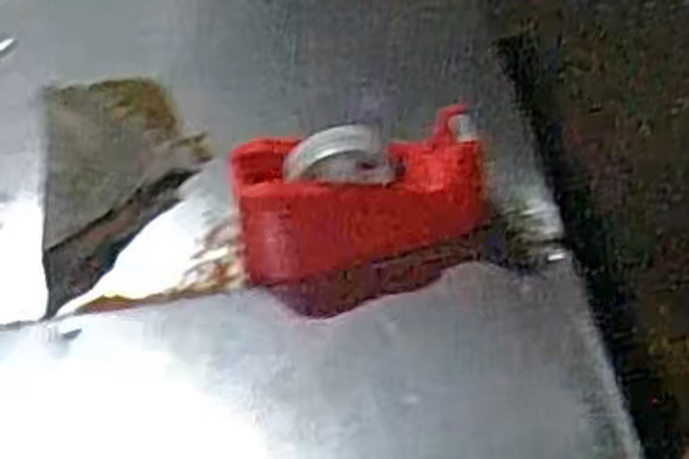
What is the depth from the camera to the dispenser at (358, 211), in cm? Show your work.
Edge pixels: (236, 215), (486, 173)
Real size parallel to the image plane ≈ 20.0 cm
Size in pixels = √((486 − 236)² + (215 − 173)²) = 254 px
Focal length ≈ 1060 px
Depth = focal length × real size / size in pixels = 1060 × 20.0 / 254 = 83.5 cm
